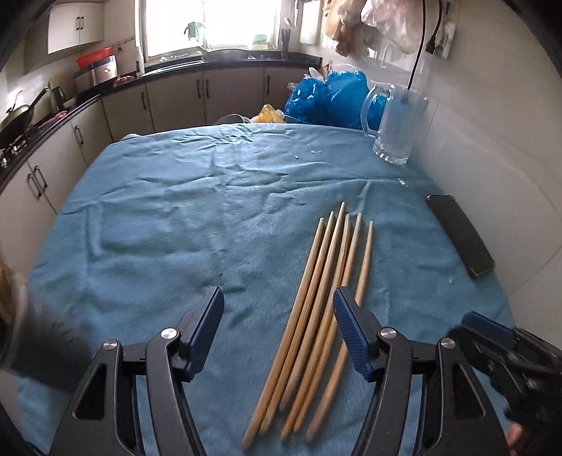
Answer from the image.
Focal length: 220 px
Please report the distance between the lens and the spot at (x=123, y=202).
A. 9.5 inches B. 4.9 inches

A

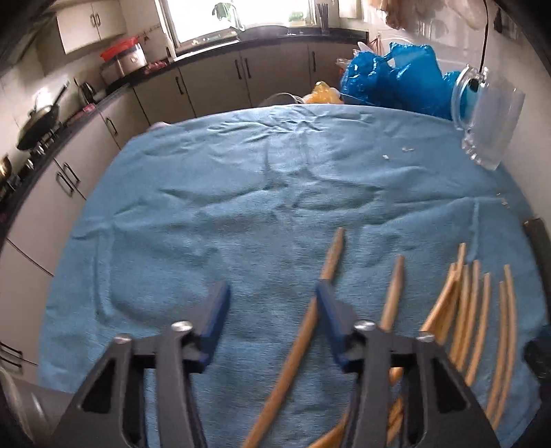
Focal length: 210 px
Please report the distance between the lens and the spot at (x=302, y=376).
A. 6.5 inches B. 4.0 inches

B

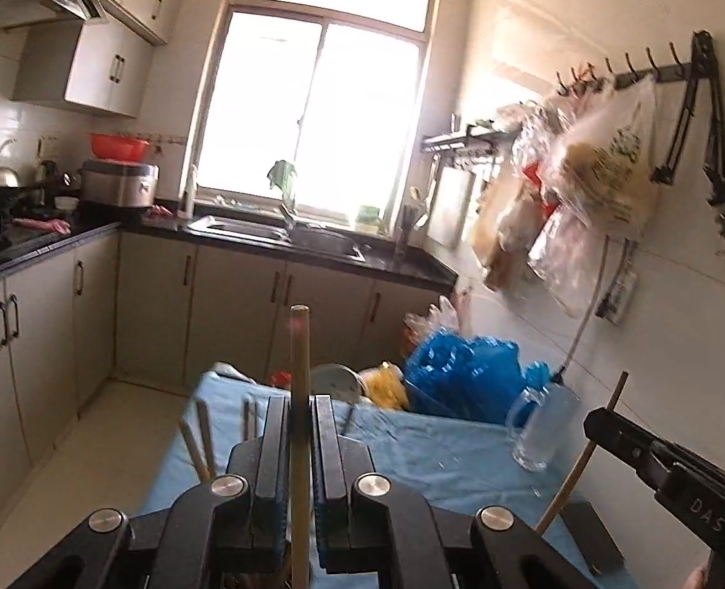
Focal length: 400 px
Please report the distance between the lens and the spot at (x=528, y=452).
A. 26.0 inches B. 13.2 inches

A

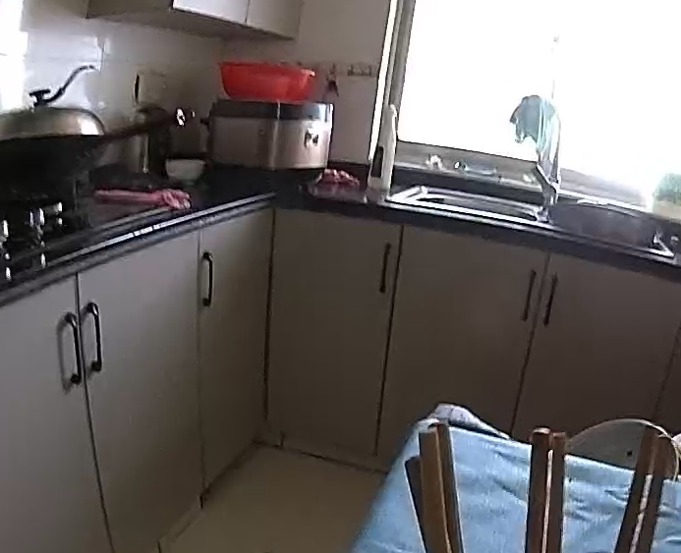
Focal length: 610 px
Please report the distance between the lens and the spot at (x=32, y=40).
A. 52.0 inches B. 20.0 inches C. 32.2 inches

A

